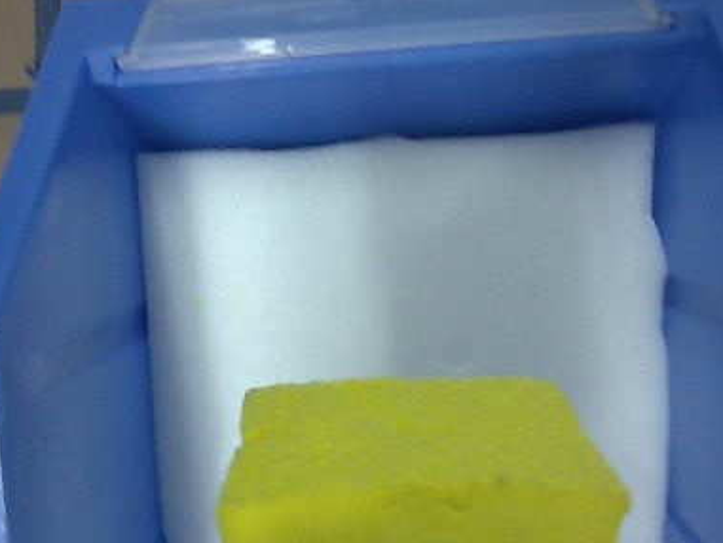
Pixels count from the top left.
- Point (549, 496) further away than point (18, 10)? Yes or no?
- No
- Which of point (575, 253) and the yellow block at pixel (422, 530) is at the front, depth-wise? Reply in plain English.
- The yellow block at pixel (422, 530) is nearer.
- What's the depth of point (450, 158) in this frame? Reply in plain English.
- 28.9 centimetres, roughly.
- What depth does the camera see point (274, 245) at? Reply in plain English.
- About 29.3 centimetres from the camera.
- What's the camera depth reading for point (608, 156)? Reply in plain English.
- Its depth is about 28.7 centimetres.
- Along the viewing direction, how far away is point (606, 143)? Reply in plain English.
- The depth is 28.6 centimetres.
